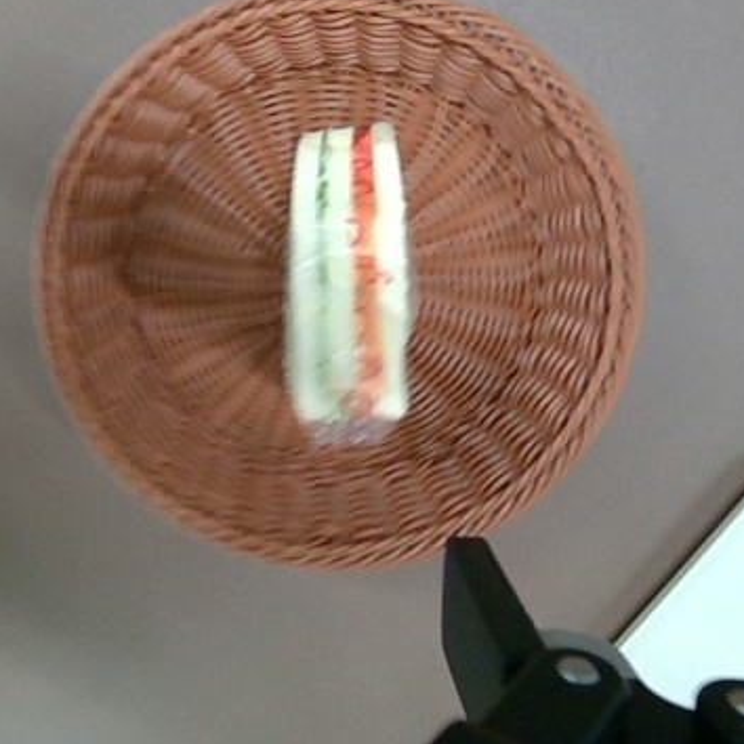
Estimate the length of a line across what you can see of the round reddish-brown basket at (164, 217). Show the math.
Actual size ≈ 29.1 cm
Edge pixels: (59, 384), (619, 160)
Size in the image = √((619 - 59)² + (384 - 160)²) = 603 px
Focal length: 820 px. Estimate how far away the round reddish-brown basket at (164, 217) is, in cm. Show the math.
Distance = focal length × actual size / size in the image = 820 × 29.1 / 603 = 39.6 cm
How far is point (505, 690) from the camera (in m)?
0.10
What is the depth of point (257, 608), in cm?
49.7
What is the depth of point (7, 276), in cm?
46.1
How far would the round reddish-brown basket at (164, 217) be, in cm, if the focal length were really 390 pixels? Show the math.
Distance = focal length × actual size / size in the image = 390 × 29.1 / 603 = 18.8 cm
